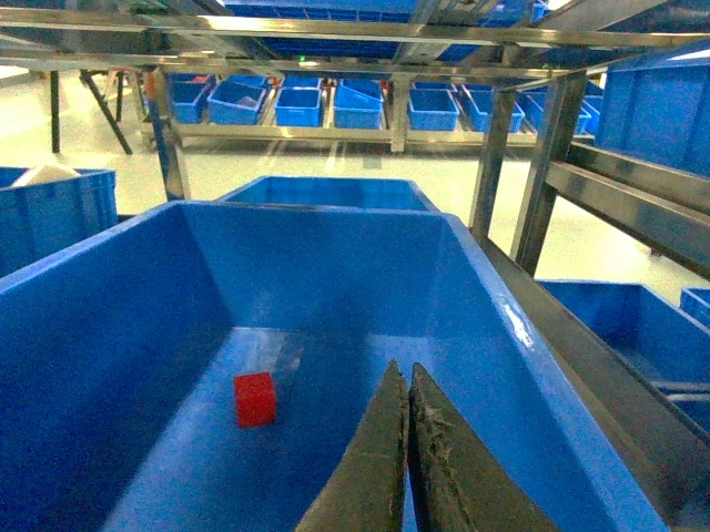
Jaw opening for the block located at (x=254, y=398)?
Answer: approx. 0.037 metres
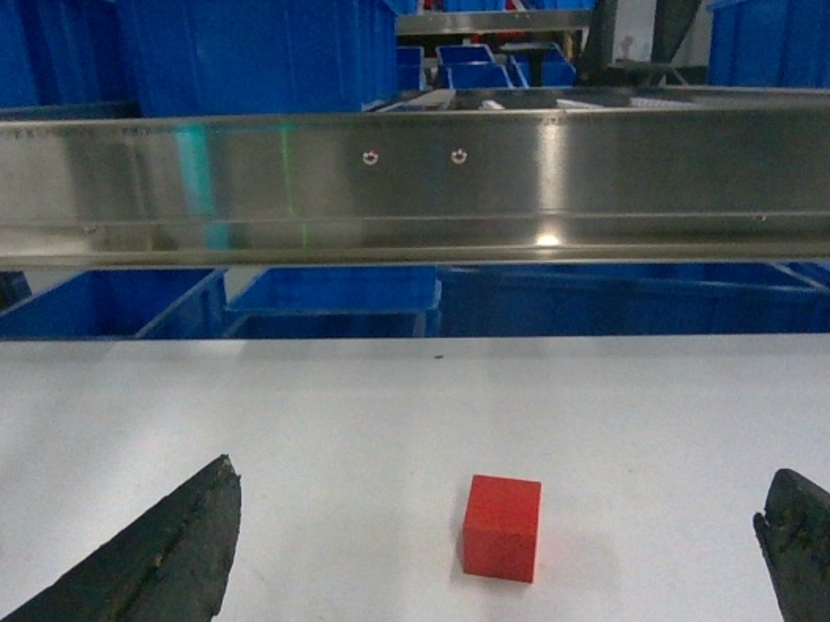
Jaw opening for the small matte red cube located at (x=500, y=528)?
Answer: approx. 0.036 metres
